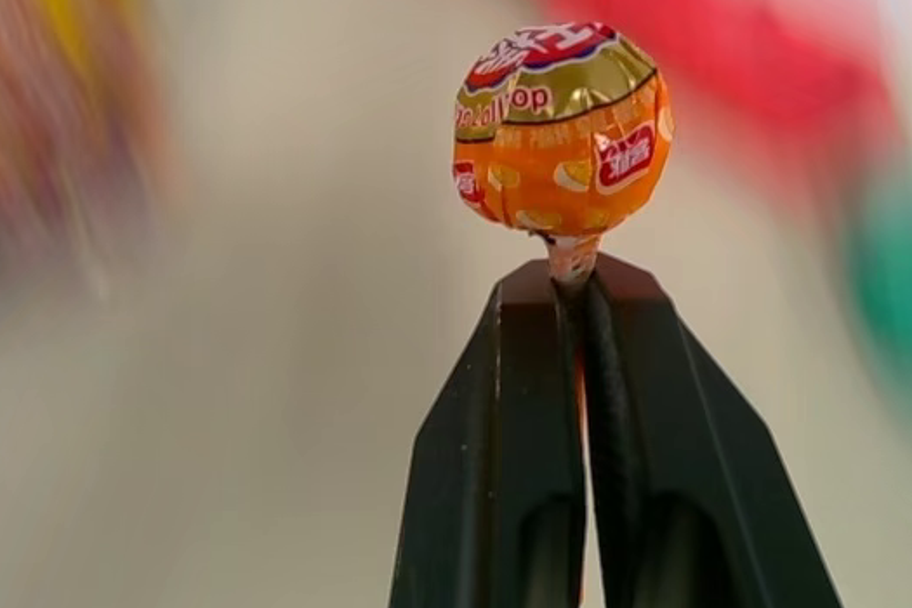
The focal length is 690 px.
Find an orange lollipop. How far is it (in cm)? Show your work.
Position in the image: (561, 127)
Edge pixels: (528, 234), (595, 24)
Size in the image = √((595 − 528)² + (234 − 24)²) = 220 px
Actual size ≈ 2.8 cm
Distance from the camera = focal length × actual size ÷ size in the image = 690 × 2.8 ÷ 220 = 8.8 cm
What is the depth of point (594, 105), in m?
0.08
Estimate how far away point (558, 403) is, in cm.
6.5
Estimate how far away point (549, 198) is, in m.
0.08
